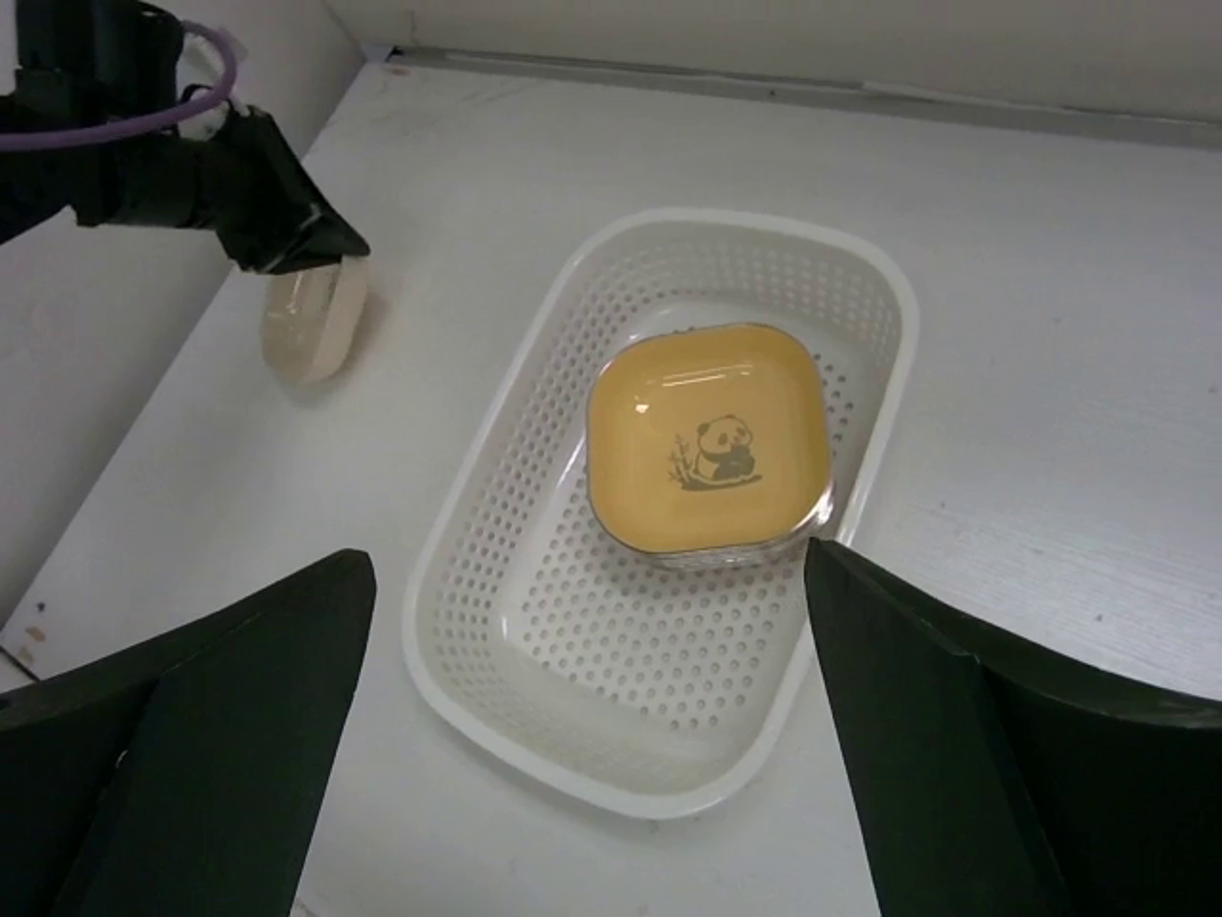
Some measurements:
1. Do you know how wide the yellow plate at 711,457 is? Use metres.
0.142 metres
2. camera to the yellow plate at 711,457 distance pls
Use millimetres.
478 millimetres
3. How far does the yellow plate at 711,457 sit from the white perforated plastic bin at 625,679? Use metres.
0.151 metres
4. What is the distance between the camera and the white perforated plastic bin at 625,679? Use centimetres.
48.2 centimetres
